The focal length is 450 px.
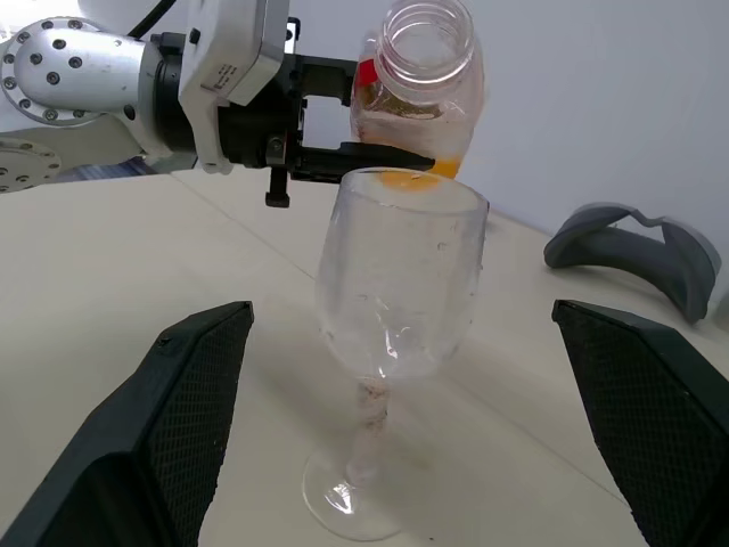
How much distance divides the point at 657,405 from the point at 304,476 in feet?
0.724

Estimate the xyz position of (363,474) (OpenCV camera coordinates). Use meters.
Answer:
(0.003, 0.113, 0.253)

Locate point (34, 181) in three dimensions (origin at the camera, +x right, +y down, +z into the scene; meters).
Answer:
(-0.170, -0.049, 0.233)

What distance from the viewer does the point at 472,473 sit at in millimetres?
270

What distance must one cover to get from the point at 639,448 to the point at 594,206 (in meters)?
0.505

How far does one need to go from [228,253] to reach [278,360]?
0.611 ft

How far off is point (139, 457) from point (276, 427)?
0.238 meters

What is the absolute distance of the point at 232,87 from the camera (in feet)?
0.550

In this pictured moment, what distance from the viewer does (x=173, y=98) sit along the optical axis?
21.1 centimetres

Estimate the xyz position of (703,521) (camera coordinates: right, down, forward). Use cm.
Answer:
(4.9, 3.5, 6.3)

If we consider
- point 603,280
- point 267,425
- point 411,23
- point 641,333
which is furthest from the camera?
point 603,280

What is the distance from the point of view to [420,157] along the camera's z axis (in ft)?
0.738

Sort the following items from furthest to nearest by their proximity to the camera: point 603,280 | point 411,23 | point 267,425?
point 603,280 > point 267,425 > point 411,23

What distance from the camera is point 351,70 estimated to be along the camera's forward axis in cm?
22.7

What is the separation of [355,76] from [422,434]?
21.8 centimetres

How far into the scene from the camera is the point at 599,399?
0.281 ft

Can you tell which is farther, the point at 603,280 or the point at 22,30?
the point at 603,280

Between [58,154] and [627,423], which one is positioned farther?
[58,154]

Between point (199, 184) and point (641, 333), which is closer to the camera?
point (641, 333)

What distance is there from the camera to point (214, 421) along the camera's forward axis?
0.258 ft

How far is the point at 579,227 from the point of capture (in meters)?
0.516

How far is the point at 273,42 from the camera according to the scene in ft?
0.513
